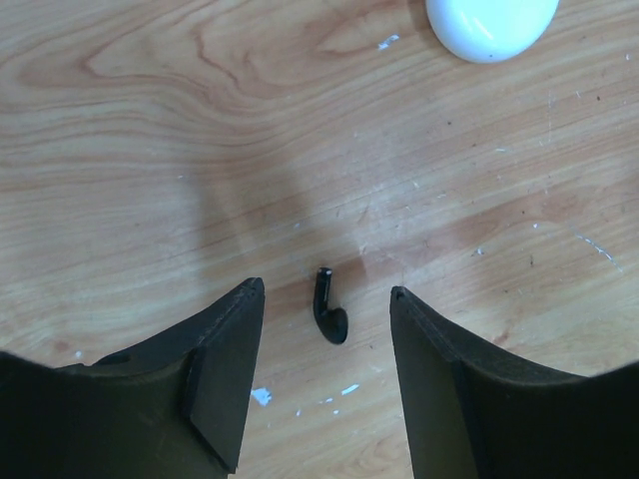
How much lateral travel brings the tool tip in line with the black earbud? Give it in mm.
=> right 3mm
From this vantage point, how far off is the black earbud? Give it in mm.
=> 167mm
